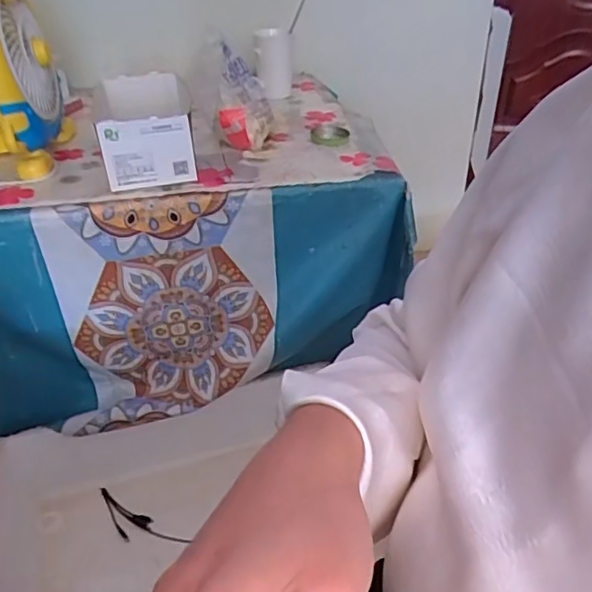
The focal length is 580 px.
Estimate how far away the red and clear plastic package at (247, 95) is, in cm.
92.5
